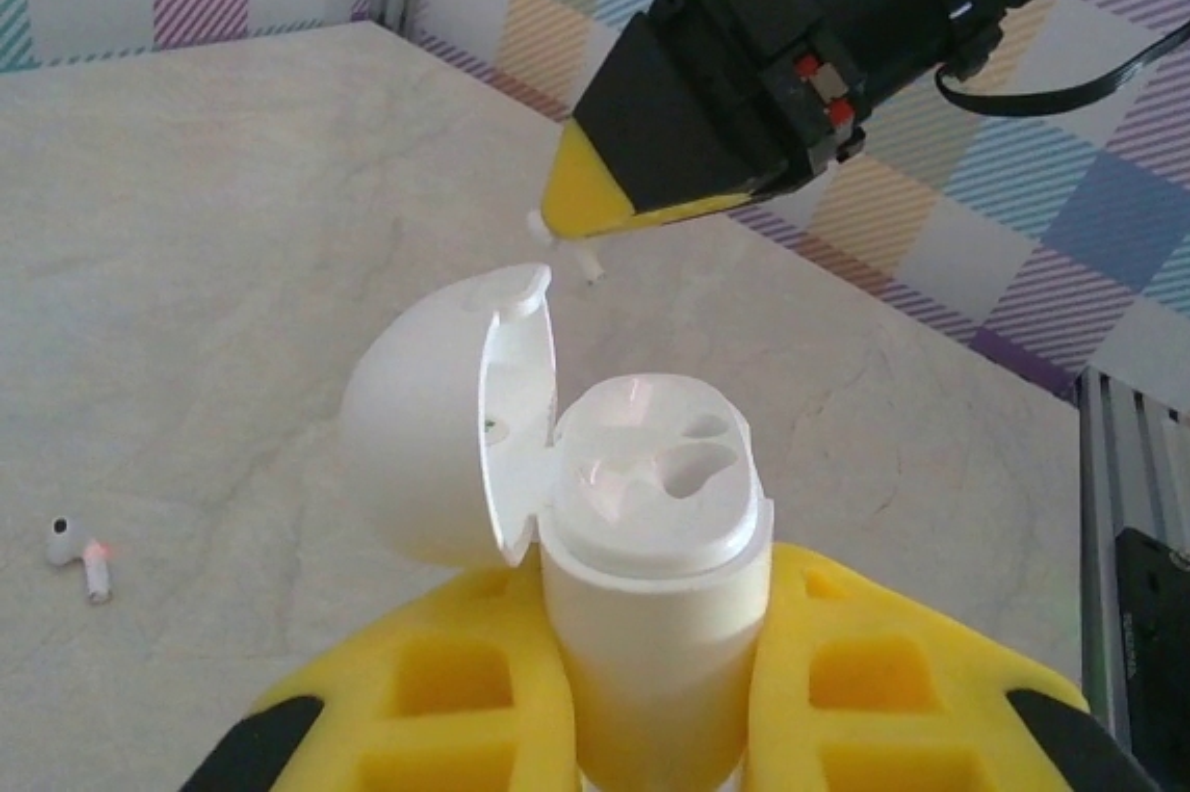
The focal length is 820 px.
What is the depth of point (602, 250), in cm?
57.2
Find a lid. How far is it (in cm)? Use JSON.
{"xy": [450, 398], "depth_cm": 6.5}
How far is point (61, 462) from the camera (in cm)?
30.9
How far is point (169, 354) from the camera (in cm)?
36.9
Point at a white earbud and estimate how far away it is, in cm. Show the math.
Location: (71, 543)
Edges: (51, 528), (110, 587)
Apparent size = sqrt((110 - 51)^2 + (587 - 528)^2) = 83 px
Actual size ≈ 2.8 cm
Distance from the camera = focal length * actual size / apparent size = 820 * 2.8 / 83 = 27.7 cm
